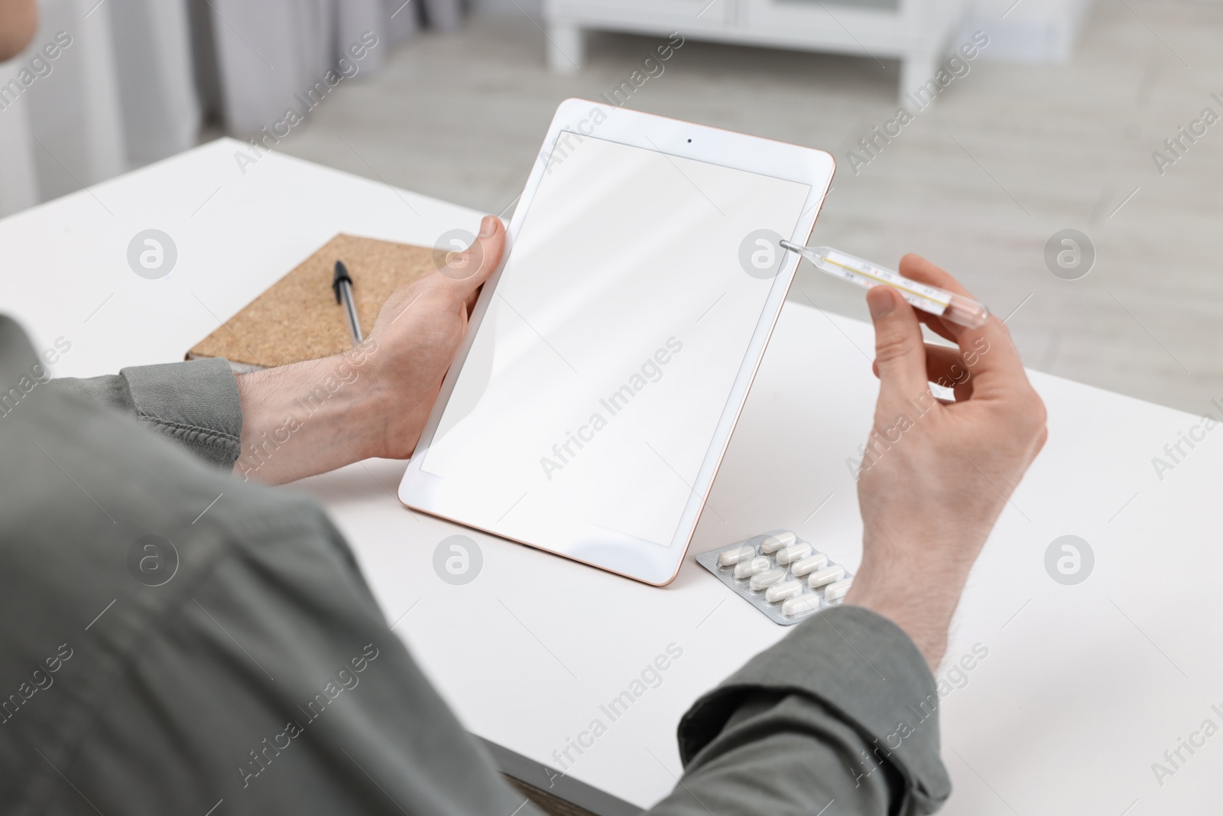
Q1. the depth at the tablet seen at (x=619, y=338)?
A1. 0.933 m

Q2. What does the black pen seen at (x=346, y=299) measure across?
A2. 0.010 m

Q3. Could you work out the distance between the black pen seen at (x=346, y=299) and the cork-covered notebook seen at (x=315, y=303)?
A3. 0.025 m

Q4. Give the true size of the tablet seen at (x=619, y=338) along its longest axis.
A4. 0.246 m

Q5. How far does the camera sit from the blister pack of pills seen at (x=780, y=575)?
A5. 0.867 m

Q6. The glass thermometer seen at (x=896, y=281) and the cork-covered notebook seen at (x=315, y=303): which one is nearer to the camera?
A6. the glass thermometer

